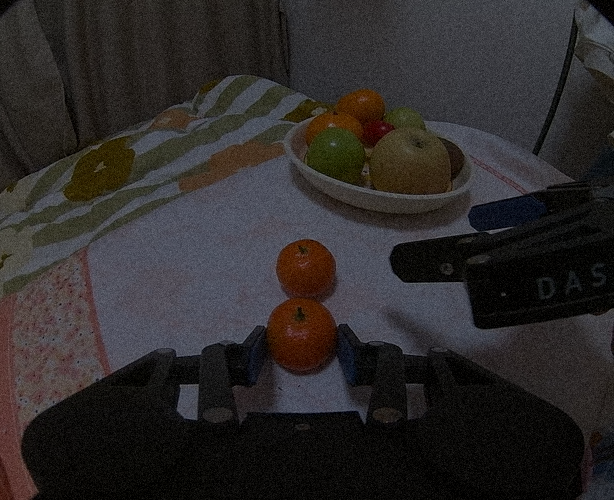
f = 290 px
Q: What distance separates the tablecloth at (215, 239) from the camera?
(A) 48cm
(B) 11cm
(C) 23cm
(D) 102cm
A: (C) 23cm
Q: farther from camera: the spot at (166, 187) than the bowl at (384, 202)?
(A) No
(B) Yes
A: (B) Yes
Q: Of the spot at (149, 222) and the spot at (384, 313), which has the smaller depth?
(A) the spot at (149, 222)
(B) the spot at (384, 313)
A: (B) the spot at (384, 313)
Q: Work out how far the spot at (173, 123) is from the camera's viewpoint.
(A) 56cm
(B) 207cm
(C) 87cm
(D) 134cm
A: (C) 87cm
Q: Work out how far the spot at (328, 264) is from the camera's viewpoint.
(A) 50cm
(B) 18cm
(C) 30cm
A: (B) 18cm
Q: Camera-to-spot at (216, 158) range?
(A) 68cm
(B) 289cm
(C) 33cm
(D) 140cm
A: (A) 68cm
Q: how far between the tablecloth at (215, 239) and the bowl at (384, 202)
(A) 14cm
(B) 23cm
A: (A) 14cm
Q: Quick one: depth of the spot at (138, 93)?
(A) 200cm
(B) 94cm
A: (B) 94cm
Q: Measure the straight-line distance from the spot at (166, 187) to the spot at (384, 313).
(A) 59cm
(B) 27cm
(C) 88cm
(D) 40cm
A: (A) 59cm
